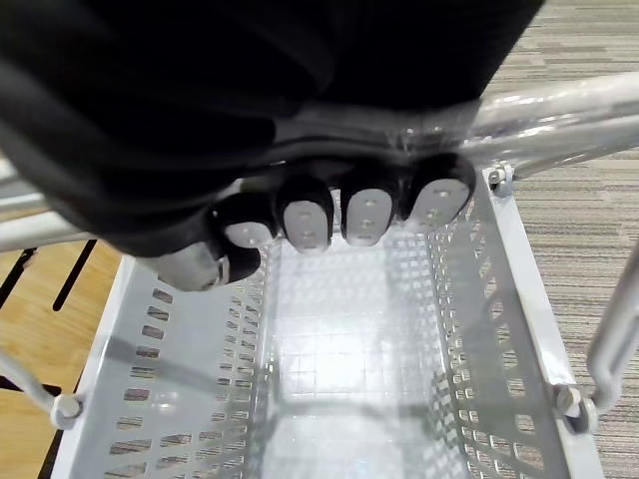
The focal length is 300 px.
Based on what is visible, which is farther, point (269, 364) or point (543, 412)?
point (269, 364)

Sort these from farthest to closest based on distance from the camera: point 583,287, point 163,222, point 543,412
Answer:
1. point 583,287
2. point 543,412
3. point 163,222

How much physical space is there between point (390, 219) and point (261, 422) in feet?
0.987

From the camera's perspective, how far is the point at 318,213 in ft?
0.249

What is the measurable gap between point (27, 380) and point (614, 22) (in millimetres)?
1817

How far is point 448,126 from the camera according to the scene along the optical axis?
0.223ft

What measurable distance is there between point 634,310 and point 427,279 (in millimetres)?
302

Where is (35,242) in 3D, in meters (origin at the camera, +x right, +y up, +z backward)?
(-0.096, 0.003, -0.104)

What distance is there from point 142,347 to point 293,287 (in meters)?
0.204

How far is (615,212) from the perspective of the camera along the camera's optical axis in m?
0.696

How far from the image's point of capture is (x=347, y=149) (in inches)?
2.80

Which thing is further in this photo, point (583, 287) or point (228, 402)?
point (583, 287)

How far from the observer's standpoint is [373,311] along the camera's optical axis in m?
0.344

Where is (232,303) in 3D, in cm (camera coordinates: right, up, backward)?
(-8.1, -5.4, -30.3)

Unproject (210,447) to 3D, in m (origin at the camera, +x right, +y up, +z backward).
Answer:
(-0.085, -0.163, -0.249)

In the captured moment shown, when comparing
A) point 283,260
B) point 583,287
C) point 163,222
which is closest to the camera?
point 163,222

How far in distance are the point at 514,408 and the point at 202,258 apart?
0.186 m

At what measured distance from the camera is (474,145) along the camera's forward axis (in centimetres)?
7.2

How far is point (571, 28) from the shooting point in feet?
3.497

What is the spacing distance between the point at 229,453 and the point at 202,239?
0.280 m

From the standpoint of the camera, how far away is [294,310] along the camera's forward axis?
35.9 cm

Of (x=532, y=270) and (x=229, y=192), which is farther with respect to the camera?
(x=532, y=270)

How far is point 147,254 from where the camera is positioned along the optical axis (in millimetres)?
72
